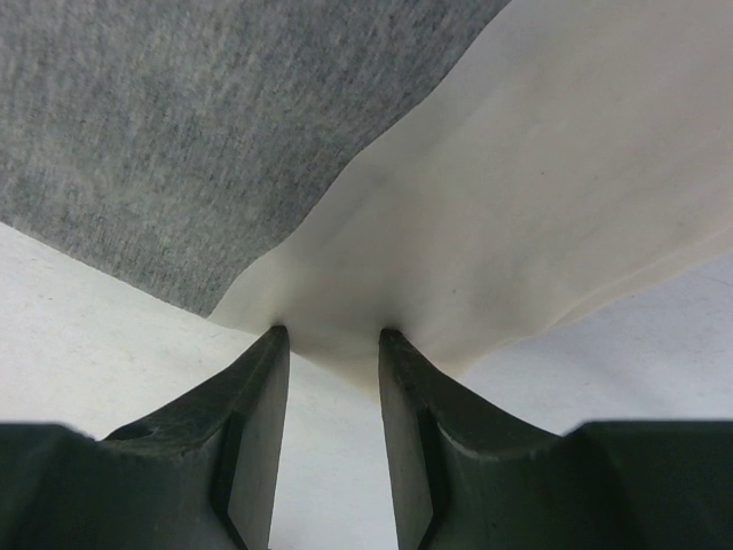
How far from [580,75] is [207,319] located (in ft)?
0.369

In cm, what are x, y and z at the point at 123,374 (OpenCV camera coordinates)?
(-8.6, 3.5, 17.1)

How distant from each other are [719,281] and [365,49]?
0.106 metres

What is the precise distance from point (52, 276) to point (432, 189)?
4.14 inches

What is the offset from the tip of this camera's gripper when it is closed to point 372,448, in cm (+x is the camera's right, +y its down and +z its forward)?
(1.3, 5.6, 6.4)

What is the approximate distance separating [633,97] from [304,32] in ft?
0.197

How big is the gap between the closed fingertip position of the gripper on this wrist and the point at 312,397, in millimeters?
42

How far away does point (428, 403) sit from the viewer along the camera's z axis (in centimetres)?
8.5

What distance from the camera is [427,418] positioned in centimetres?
7.9

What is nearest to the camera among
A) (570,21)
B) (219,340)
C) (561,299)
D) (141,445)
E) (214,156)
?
(141,445)

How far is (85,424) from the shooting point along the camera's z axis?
0.205 m

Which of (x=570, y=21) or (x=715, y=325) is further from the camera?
(x=715, y=325)

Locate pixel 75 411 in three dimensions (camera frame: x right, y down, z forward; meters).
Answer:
(-0.119, 0.056, 0.196)

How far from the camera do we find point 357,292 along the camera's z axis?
132mm

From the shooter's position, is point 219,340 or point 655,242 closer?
point 655,242

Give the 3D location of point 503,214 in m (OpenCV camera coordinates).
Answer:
(0.030, -0.013, 0.111)

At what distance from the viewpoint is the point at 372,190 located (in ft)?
0.356

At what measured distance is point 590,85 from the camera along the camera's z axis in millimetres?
90

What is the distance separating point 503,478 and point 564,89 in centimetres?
7.2

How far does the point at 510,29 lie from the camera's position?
83 mm

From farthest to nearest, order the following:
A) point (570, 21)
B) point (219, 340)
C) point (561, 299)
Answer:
point (219, 340) → point (561, 299) → point (570, 21)

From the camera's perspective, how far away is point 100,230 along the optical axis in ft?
0.389

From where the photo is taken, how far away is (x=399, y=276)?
127 mm

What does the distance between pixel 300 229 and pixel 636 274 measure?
0.082m

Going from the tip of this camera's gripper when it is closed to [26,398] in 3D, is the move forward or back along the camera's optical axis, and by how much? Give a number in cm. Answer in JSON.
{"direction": "forward", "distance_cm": 3.9}

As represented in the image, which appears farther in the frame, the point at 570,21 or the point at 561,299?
the point at 561,299

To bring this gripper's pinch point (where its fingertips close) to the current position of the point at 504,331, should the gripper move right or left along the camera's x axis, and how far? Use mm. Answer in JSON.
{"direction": "right", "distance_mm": 49}
